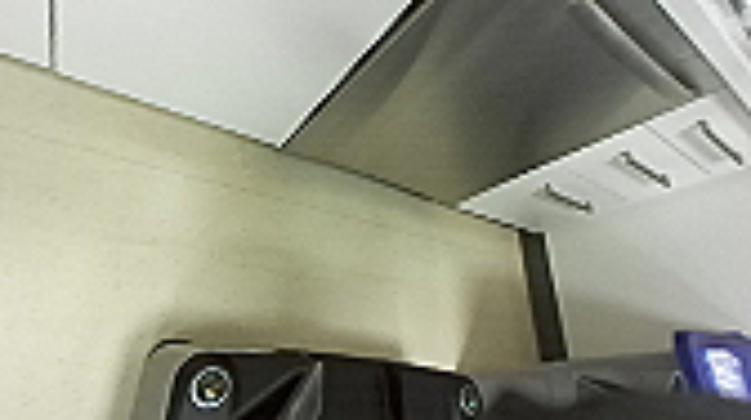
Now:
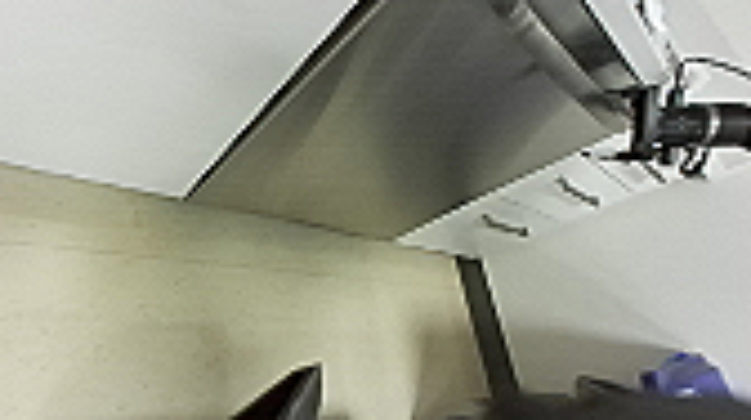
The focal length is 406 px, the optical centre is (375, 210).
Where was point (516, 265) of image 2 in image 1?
[578, 241]
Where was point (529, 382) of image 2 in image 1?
[579, 355]
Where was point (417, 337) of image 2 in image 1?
[472, 295]
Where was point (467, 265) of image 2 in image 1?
[529, 239]
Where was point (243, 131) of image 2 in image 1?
[329, 94]
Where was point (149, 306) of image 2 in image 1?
[249, 230]
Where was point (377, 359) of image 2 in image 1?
[431, 307]
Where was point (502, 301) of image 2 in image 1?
[561, 275]
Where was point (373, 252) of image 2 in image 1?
[437, 214]
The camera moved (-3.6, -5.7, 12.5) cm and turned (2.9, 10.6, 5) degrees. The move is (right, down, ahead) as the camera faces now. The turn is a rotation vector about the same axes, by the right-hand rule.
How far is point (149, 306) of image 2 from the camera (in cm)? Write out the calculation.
Same point in image 1: (249, 230)
Lens distortion: small
Without the rotation = (249, 230) rotated by (-2.9, -10.6, -5) degrees = (163, 268)
Disparity in y = 268 - 306 = -38 px
Pixels from centre = 268 - 210 = 58 px
Depth = (focal length * move down - pixels from centre * move ahead) / disparity = (406 * (-5.7) - 58 * 12.5) / (-38) = (-2314.2 - 725) / (-38) = -3039.2 / (-38) = 80.0 cm
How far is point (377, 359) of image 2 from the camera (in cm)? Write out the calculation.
Same point in image 1: (431, 307)
Lens distortion: small
Without the rotation = (431, 307) rotated by (-2.9, -10.6, -5) degrees = (365, 326)
Disparity in y = 326 - 359 = -33 px
Pixels from centre = 326 - 210 = 116 px
Depth = (focal length * move down - pixels from centre * move ahead) / disparity = (406 * (-5.7) - 116 * 12.5) / (-33) = (-2314.2 - 1450) / (-33) = -3764.2 / (-33) = 114.1 cm
